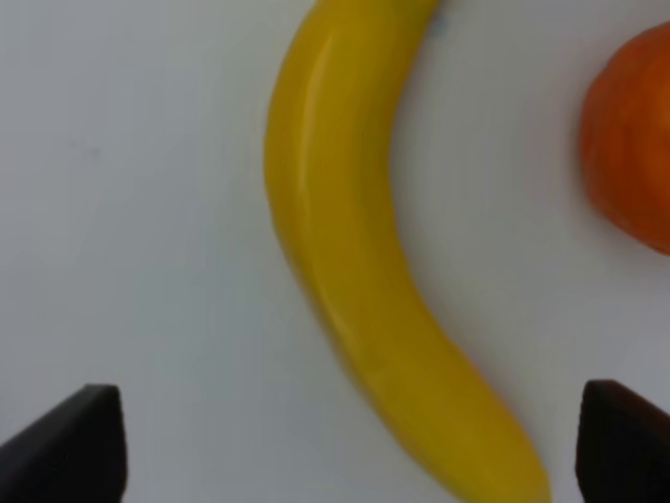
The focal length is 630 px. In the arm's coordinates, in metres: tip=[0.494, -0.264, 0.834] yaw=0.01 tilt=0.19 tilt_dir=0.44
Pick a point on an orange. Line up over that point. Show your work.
Orange: at (624, 138)
Going straight down, the gripper lands at: (309, 286)
Gap right in the picture ~ 0.089 m
Gap up in the picture ~ 0.041 m
Picture right, in the arm's axes = (cos(yaw), sin(yaw)) = (cos(0.01), sin(0.01)) = (1.000, 0.010)
Picture up, in the arm's axes = (-sin(yaw), cos(yaw)) = (-0.010, 1.000)
Move = gap right * picture right + gap up * picture up = 0.089 * (1.000, 0.010) + 0.041 * (-0.010, 1.000) = (0.089, 0.042) m
New position = tip + move = (0.494, -0.264) + (0.089, 0.042) = (0.583, -0.222) m
Distance to move = sqrt(0.089**2 + 0.042**2) = 0.098 m
Lined up already (within 0.02 m)? 0.098 >= 0.02, so no
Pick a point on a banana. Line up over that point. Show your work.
Banana: at (348, 63)
Going straight down, the gripper lands at: (309, 286)
Gap right in the picture ~ 0.014 m
Gap up in the picture ~ 0.063 m
Picture right, in the arm's axes = (cos(yaw), sin(yaw)) = (cos(0.01), sin(0.01)) = (1.000, 0.010)
Picture up, in the arm's axes = (-sin(yaw), cos(yaw)) = (-0.010, 1.000)
Move = gap right * picture right + gap up * picture up = 0.014 * (1.000, 0.010) + 0.063 * (-0.010, 1.000) = (0.013, 0.063) m
New position = tip + move = (0.494, -0.264) + (0.013, 0.063) = (0.507, -0.201) m
Distance to move = sqrt(0.013**2 + 0.063**2) = 0.064 m
Lined up already (within 0.02 m)? 0.064 >= 0.02, so no
